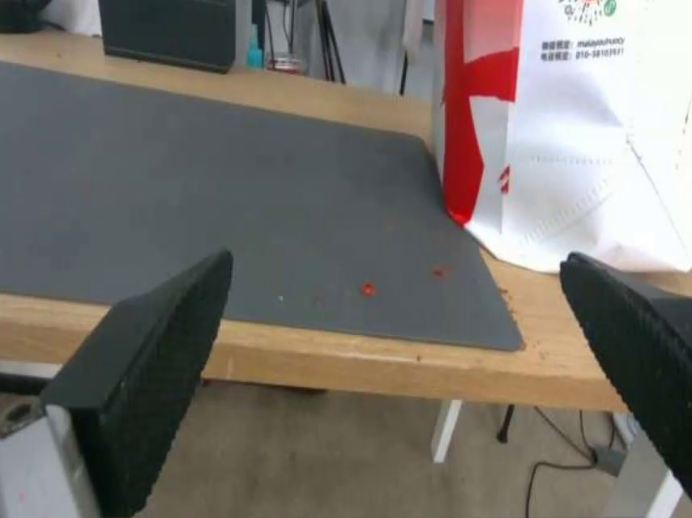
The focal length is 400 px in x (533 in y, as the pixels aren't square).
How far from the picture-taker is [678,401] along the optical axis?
7.4 cm

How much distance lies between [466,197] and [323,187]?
0.142m

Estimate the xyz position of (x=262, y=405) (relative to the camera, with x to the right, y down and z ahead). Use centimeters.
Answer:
(-26.6, 35.6, 127.4)

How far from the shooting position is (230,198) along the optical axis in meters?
0.356

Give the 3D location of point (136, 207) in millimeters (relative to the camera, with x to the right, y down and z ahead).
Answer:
(-167, -31, 322)

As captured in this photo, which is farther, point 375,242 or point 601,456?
point 601,456

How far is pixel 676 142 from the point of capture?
304 mm

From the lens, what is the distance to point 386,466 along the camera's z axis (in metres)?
1.182

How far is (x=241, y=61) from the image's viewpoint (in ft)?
2.851

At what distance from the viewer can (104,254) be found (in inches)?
10.67

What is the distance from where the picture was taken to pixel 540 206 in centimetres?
33.1

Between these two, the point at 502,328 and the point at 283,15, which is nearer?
the point at 502,328

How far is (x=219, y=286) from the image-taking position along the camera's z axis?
0.112 metres

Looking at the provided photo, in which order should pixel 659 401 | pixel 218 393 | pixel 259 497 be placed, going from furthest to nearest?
pixel 218 393 > pixel 259 497 > pixel 659 401

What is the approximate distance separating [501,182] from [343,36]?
115.72 inches

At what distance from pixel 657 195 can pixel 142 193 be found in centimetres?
43.7

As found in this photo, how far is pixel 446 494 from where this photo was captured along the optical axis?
1148mm

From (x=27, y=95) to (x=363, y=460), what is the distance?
103.0 centimetres

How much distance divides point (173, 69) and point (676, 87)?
2.288 feet

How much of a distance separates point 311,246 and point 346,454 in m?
0.988

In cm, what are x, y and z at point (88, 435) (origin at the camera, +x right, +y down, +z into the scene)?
(-4.2, 2.2, 6.6)

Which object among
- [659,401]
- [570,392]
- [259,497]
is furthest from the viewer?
[259,497]

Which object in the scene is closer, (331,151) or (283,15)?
(331,151)
